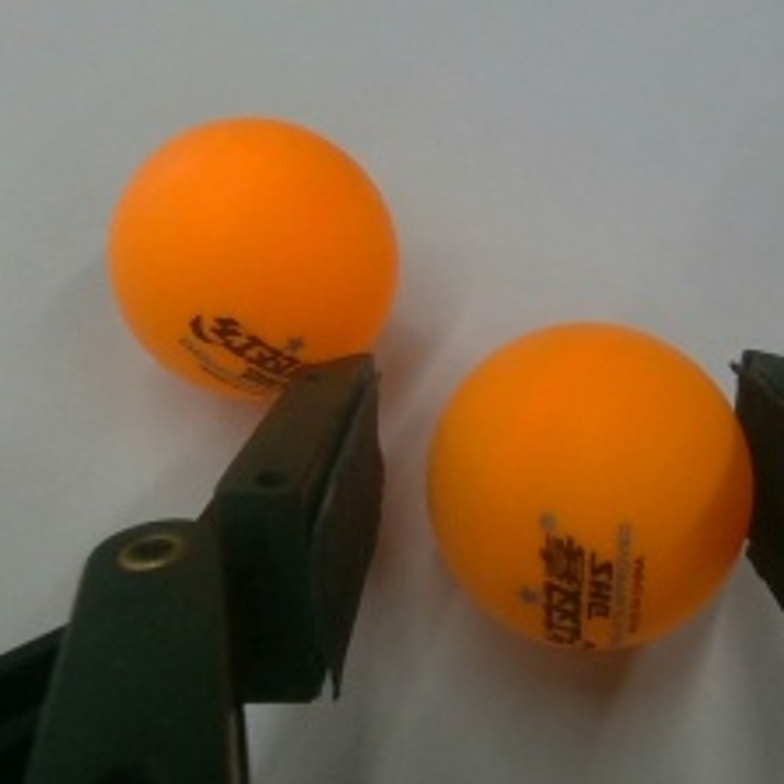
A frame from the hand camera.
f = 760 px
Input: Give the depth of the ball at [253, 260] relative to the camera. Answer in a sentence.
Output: The distance between the lens and the ball at [253, 260] is 3.7 inches.
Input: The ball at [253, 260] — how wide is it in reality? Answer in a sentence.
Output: Width-wise, the ball at [253, 260] comes in at 1.5 inches.
